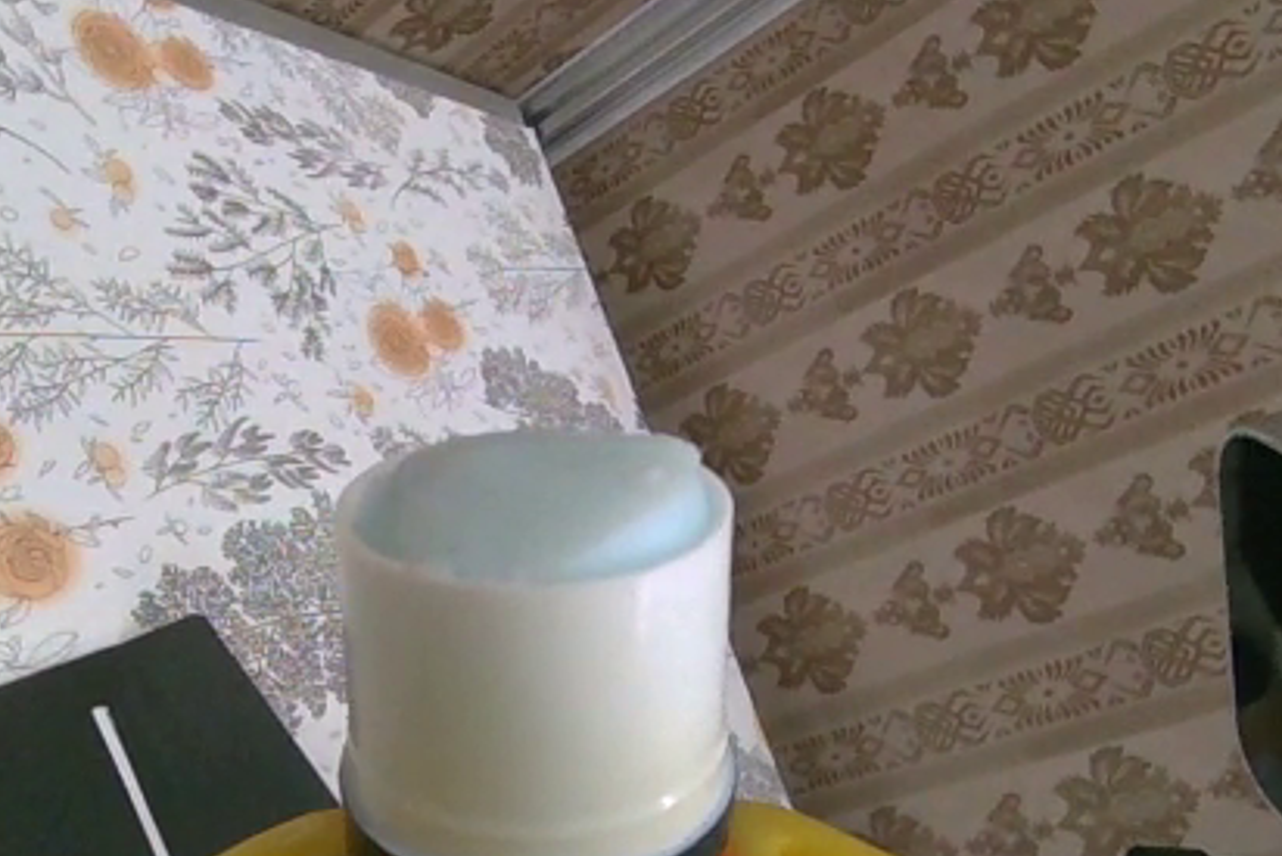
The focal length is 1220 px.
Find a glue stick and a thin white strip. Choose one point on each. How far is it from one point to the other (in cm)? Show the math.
Glue stick: at (536, 779), depth ≈ 6.5 cm
Thin white strip: at (101, 714), depth ≈ 38.4 cm
Gap across the image ≈ 14.9 cm
Depth gap = 38.4 − 6.5 = 31.9 cm
Distance = √(gap across the image² + depth gap²) = √(14.9² + 31.9²) = 35.2 cm
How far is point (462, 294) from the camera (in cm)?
65.6
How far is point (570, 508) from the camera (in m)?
0.07
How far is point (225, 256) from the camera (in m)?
0.52
